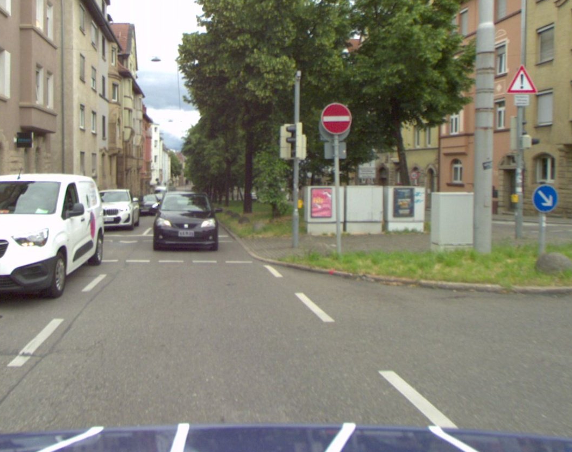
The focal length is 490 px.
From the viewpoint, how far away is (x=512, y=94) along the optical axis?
44.8 ft

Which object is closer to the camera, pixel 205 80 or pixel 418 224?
pixel 418 224

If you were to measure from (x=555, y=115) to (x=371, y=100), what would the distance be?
533 inches

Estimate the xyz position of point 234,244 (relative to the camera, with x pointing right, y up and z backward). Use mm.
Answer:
(-1764, -543, -15334)

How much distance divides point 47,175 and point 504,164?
25280 millimetres

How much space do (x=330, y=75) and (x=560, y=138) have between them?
556 inches

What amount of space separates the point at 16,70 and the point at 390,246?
49.9 feet

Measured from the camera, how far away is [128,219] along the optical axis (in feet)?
56.8

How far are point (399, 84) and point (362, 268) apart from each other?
8555 mm

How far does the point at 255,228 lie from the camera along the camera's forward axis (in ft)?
61.0

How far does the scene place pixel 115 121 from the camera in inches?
1557

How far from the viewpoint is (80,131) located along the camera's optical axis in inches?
1129

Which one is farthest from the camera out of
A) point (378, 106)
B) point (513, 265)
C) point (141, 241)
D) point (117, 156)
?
point (117, 156)

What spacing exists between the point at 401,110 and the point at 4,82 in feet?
48.4

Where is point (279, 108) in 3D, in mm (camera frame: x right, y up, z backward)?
(-482, 4687, -19525)

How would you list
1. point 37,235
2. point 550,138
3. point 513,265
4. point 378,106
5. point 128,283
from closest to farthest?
point 37,235, point 128,283, point 513,265, point 378,106, point 550,138

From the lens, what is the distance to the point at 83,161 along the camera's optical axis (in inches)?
1155

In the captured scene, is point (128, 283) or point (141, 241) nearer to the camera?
point (128, 283)

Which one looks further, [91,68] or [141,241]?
[91,68]

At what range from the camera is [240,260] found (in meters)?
12.0

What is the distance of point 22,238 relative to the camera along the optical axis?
576 cm

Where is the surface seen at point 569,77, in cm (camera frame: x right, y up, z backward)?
(1233, 689, -2494)

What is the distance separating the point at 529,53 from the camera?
2855cm
